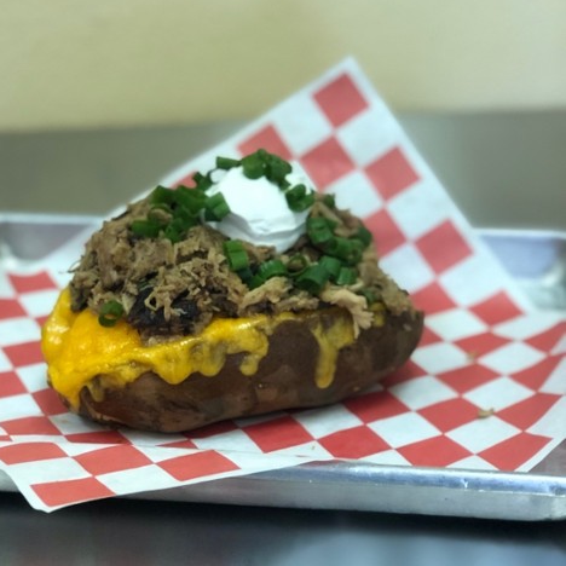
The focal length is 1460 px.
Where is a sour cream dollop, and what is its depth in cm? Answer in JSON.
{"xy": [260, 208], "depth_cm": 55.6}
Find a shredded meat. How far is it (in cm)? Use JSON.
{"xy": [209, 278], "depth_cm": 53.0}
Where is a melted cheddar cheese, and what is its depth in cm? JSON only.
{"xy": [173, 357], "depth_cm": 52.2}
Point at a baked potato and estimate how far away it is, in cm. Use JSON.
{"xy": [224, 311], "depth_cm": 53.3}
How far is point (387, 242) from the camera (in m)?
0.66
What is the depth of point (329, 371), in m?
0.55
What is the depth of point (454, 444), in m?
0.53
